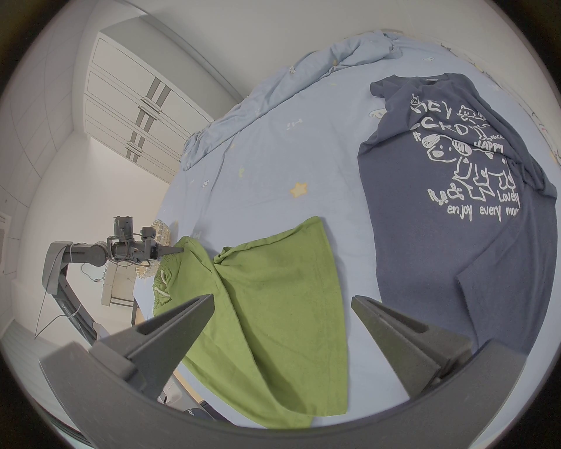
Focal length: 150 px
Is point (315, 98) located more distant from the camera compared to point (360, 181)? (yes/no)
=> yes
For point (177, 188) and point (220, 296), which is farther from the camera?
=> point (177, 188)
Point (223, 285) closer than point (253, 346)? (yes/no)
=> no
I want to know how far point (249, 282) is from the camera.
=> 23.0 cm
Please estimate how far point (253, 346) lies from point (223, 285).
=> 11.6 cm
